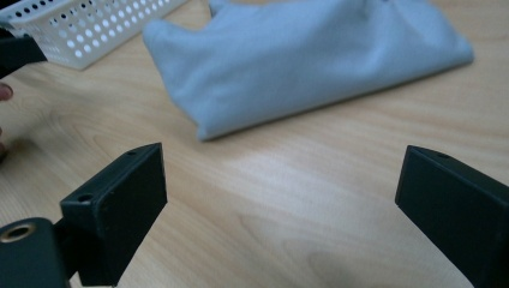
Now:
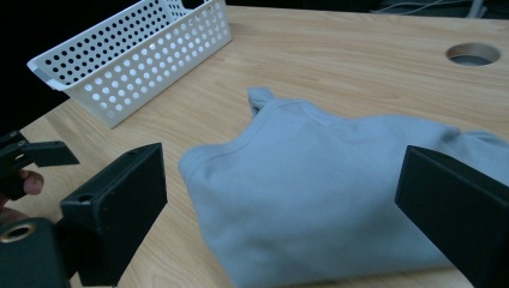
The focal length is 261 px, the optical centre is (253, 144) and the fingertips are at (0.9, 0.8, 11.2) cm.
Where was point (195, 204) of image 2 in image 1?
[159, 66]
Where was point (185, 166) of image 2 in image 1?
[149, 31]
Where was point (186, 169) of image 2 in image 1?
[149, 34]
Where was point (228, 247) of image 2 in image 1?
[192, 92]
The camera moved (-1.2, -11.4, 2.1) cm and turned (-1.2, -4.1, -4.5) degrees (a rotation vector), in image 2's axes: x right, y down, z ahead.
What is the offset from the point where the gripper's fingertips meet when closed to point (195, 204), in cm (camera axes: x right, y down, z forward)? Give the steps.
In image 1: (159, 66)
Lens distortion: small
With the camera's turn undone = (159, 66) rotated by (1.2, 4.1, 4.5) degrees = (185, 55)
Shift in y = 55 - 204 = -149 px
Pixels from centre = 55 - 144 = -89 px
Depth = (focal length * move down - pixels from centre * move ahead) / shift = (261 * (-11.4) - (-89) * 2.1) / (-149) = (-2975.4 - (-186.9)) / (-149) = -2788.5 / (-149) = 18.7 cm
Right of the camera = (x - centre x) * depth / focal length = (195 - 253) * 18.7 / 261 = -4.2 cm
Down from the camera = (y - centre y) * depth / focal length = (204 - 144) * 18.7 / 261 = 4.3 cm
From the fingertips = (right, down, depth) - fingertips = (-4.2, 4.3, 18.7) - (0.9, 0.8, 11.2) = (-5.1, 3.5, 7.5) cm
Between the fingers? no
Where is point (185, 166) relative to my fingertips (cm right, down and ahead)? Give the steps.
In image 1: (149, 31)
Lens distortion: small
With the camera's turn undone = (149, 31) rotated by (1.2, 4.1, 4.5) degrees = (178, 20)
Shift in y = 20 - 166 = -146 px
Pixels from centre = 20 - 144 = -124 px
Depth = (focal length * move down - pixels from centre * move ahead) / shift = (261 * (-11.4) - (-124) * 2.1) / (-146) = (-2975.4 - (-260.4)) / (-146) = -2715 / (-146) = 18.6 cm
Right of the camera = (x - centre x) * depth / focal length = (185 - 253) * 18.6 / 261 = -4.8 cm
Down from the camera = (y - centre y) * depth / focal length = (166 - 144) * 18.6 / 261 = 1.6 cm
From the fingertips = (right, down, depth) - fingertips = (-4.8, 1.6, 18.6) - (0.9, 0.8, 11.2) = (-5.7, 0.8, 7.4) cm
Between the fingers? no
